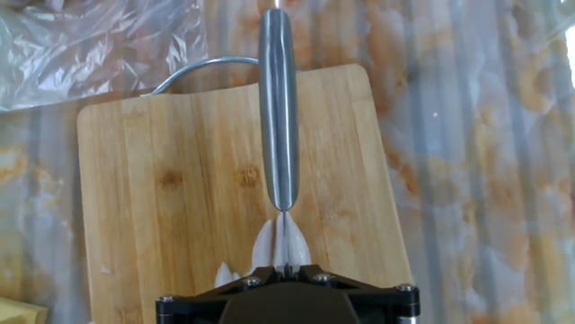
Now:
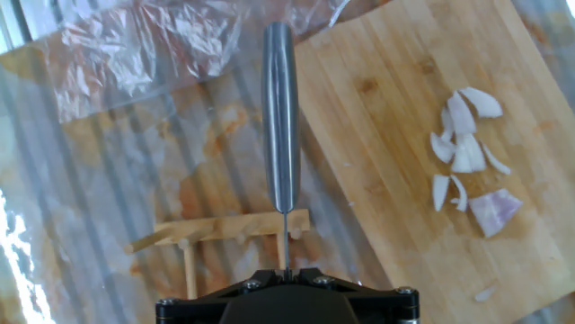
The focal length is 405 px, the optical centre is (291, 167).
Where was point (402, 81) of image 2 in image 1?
[212, 186]
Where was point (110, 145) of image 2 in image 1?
out of view
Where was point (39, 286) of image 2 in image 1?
out of view
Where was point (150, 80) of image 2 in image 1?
out of view
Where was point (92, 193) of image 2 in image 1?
out of view
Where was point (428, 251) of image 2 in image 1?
out of view
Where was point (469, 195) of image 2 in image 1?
out of view
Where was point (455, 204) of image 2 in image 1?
out of view
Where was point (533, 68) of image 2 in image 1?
[378, 222]
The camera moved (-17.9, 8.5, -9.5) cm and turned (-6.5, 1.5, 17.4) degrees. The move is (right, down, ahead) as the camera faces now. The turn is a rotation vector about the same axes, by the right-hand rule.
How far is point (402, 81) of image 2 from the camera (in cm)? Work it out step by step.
Match in image 1: (212, 186)
Lens distortion: small
Without the rotation = (212, 186) rotated by (6.5, -1.5, -17.4) degrees = (204, 165)
Parallax in x = 204 - 402 = -198 px
Pixels from centre = 204 - 291 = -87 px
Depth = (focal length * move right - pixels from centre * move ahead) / parallax = (405 * (-17.9) - (-87) * (-9.5)) / (-198) = (-7249.5 - 826.5) / (-198) = -8076 / (-198) = 40.8 cm
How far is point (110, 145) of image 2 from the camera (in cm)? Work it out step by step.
Match in image 1: out of view, so can't triangulate
Estimated depth: about 43.2 cm
